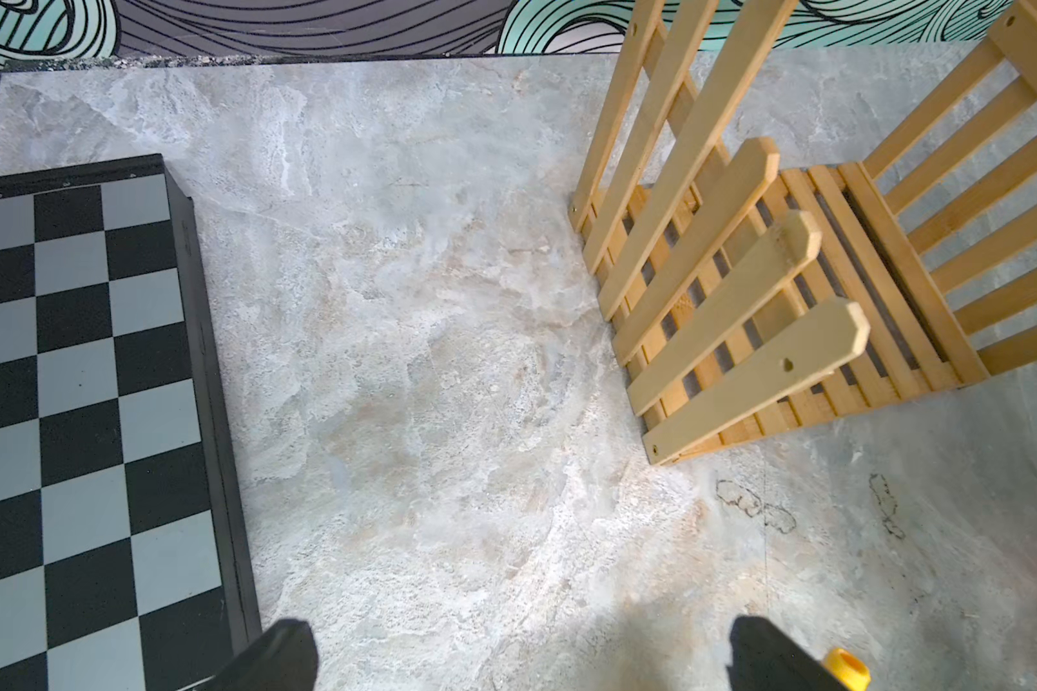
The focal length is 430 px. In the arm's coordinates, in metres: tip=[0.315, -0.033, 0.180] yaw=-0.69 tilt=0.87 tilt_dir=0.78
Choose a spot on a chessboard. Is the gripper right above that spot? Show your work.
Chessboard: pixel (84, 602)
Where the gripper would land: (488, 608)
Gap right in the picture ≈ -0.188 m
Gap up in the picture ≈ 0.006 m
Picture right, in the arm's axes = (cos(yaw), sin(yaw)) = (cos(-0.69), sin(-0.69)) = (0.771, -0.637)
Picture up, in the arm's axes = (-sin(yaw), cos(yaw)) = (0.637, 0.771)
Move = gap right × picture right + gap up × picture up = -0.188 × (0.771, -0.637) + 0.006 × (0.637, 0.771) = (-0.141, 0.124) m
Goal = tip + move = (0.315, -0.033) + (-0.141, 0.124) = (0.174, 0.091) m
Length of the move = √((-0.141)² + 0.124²) = 0.188 m
Lined up (within 0.02 m)? 0.188 ≥ 0.02, so no
